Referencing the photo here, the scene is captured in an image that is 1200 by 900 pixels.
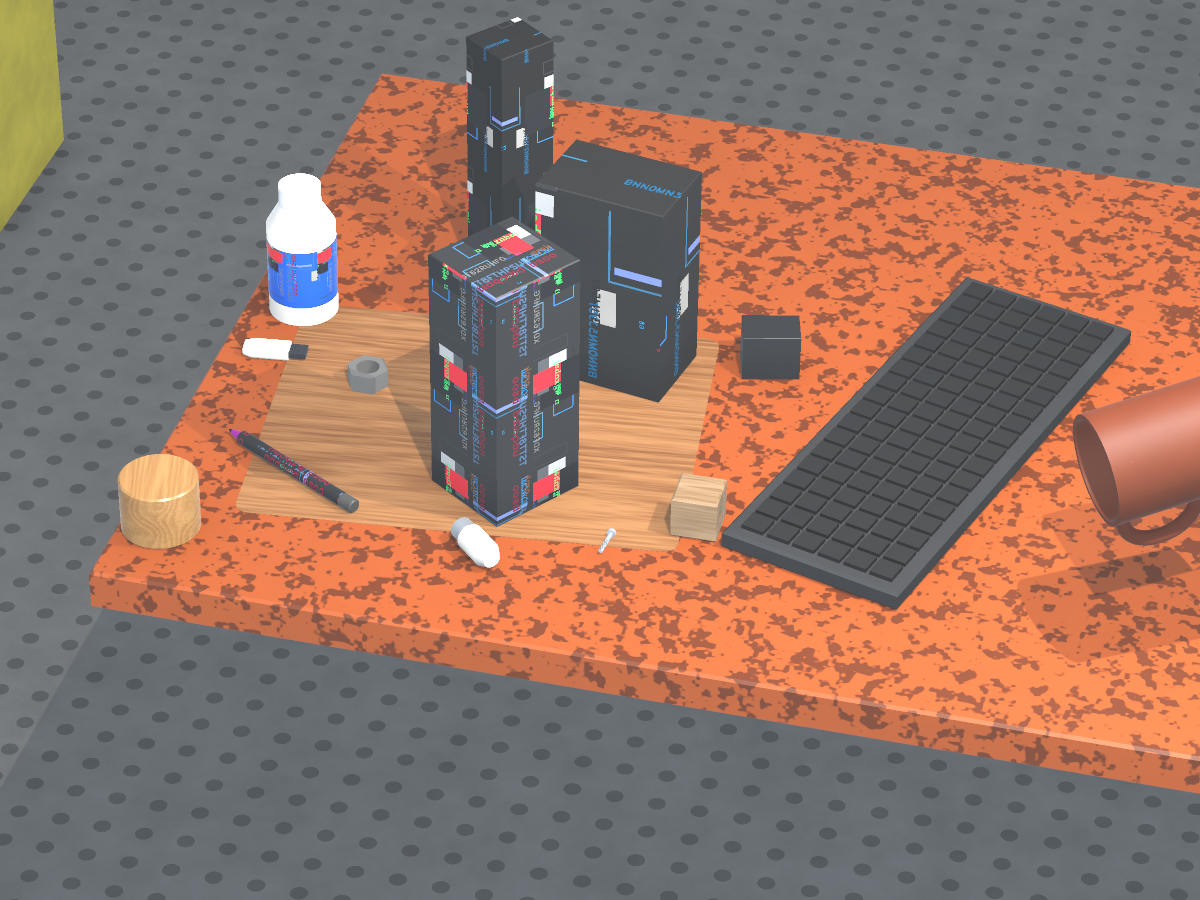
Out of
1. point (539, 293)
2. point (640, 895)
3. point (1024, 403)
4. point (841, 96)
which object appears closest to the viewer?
point (539, 293)

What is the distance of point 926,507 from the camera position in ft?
8.748

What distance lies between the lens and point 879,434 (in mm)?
2733

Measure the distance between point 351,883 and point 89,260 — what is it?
39.77 inches

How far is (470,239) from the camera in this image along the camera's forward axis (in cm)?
262.0

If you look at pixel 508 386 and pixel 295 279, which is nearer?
pixel 508 386

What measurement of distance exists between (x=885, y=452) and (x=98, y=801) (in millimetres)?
1054

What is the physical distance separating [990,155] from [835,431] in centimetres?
169.8

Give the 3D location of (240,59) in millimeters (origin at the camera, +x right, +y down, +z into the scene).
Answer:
(-404, -439, 4533)

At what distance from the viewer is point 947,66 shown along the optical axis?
178.61 inches

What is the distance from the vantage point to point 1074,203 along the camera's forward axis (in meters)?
3.003

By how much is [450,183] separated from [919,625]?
61.5 centimetres

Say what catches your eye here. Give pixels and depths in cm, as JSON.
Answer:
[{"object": "cylinder", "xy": [159, 501], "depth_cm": 262.5}, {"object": "pen", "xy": [296, 470], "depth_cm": 270.6}]

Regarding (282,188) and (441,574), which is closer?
(441,574)

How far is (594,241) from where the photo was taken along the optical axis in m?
2.736

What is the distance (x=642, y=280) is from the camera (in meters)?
2.736

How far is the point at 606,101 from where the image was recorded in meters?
4.467

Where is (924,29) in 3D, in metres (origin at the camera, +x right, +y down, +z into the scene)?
(0.370, -0.480, 4.603)
